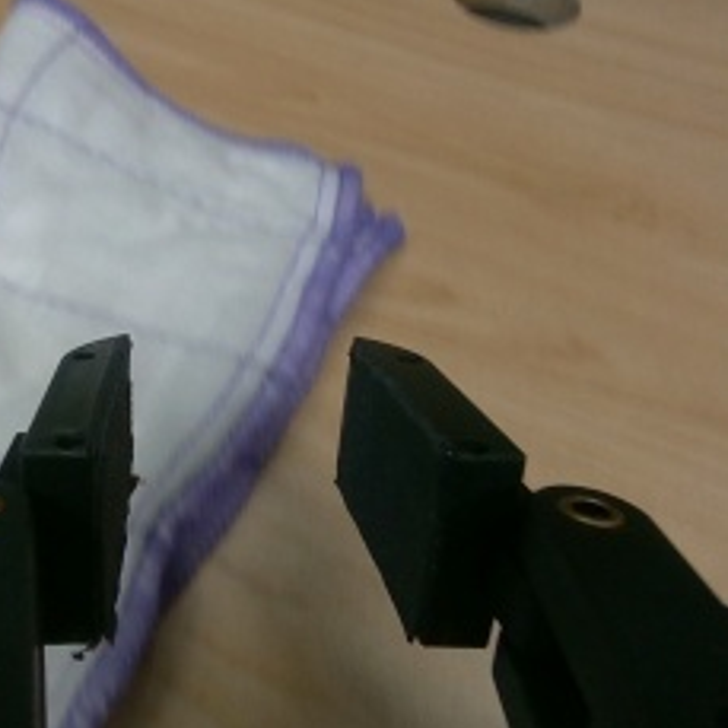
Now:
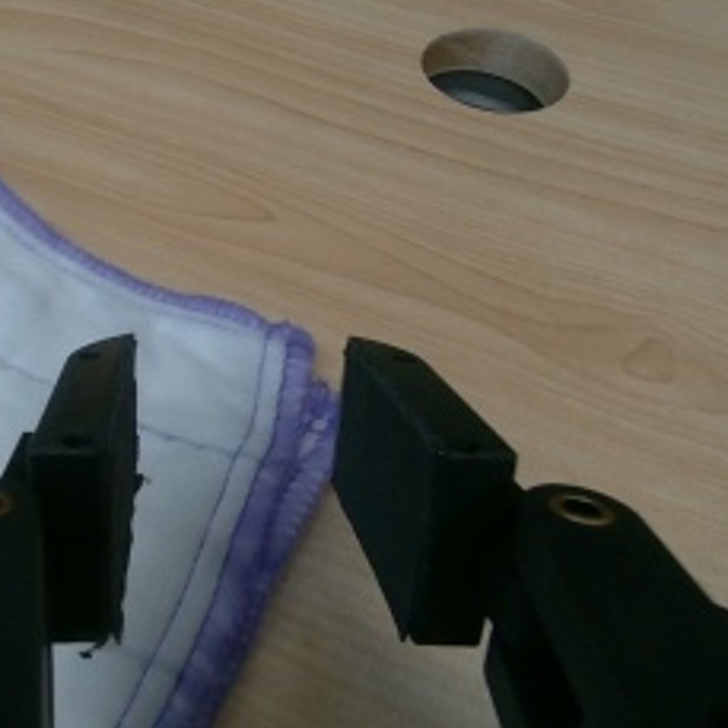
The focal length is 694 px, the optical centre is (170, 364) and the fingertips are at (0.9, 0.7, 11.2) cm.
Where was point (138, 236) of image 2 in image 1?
[211, 94]
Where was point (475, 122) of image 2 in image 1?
[493, 39]
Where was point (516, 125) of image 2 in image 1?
[531, 41]
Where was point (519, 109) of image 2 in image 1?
[534, 30]
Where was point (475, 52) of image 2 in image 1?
out of view
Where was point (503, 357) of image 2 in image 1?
[510, 208]
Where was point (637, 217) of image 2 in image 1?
[630, 114]
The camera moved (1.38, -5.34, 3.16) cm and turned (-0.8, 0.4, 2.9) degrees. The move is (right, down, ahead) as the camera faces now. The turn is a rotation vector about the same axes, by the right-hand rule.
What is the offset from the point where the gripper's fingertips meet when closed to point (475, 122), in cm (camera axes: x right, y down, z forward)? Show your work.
Match in image 1: (493, 39)
Lens distortion: small
Without the rotation = (493, 39) rotated by (0.8, -0.4, -2.9) degrees = (472, 12)
Shift in y = 12 − 122 = -110 px
Pixels from centre = 12 − 364 = -352 px
Depth = (focal length × move down − pixels from centre × move ahead) ÷ shift = (694 × (-5.34) − (-352) × 3.16) ÷ (-110) = (-3705.96 − (-1112.32)) ÷ (-110) = -2593.64 ÷ (-110) = 23.6 cm
Right of the camera = (x − centre x) × depth ÷ focal length = (475 − 170) × 23.6 ÷ 694 = 10.4 cm
Down from the camera = (y − centre y) × depth ÷ focal length = (122 − 364) × 23.6 ÷ 694 = -8.2 cm
From the fingertips = (right, down, depth) − fingertips = (10.4, -8.2, 23.6) − (0.9, 0.7, 11.2) = (9.5, -8.9, 12.4) cm
Would the fingertips close on that exact spot? no
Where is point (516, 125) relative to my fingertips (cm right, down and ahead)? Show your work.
Match in image 1: (531, 41)
Lens distortion: small
Without the rotation = (531, 41) rotated by (0.8, -0.4, -2.9) degrees = (510, 12)
Shift in y = 12 − 125 = -113 px
Pixels from centre = 12 − 364 = -352 px
Depth = (focal length × move down − pixels from centre × move ahead) ÷ shift = (694 × (-5.34) − (-352) × 3.16) ÷ (-113) = (-3705.96 − (-1112.32)) ÷ (-113) = -2593.64 ÷ (-113) = 23.0 cm
Right of the camera ≈ 11.6 cm
Down from the camera ≈ -8.0 cm
From the fingertips = (right, down, depth) − fingertips = (11.6, -8.0, 23.0) − (0.9, 0.7, 11.2) = (10.7, -8.7, 11.8) cm
Would the fingertips close on that exact spot? no
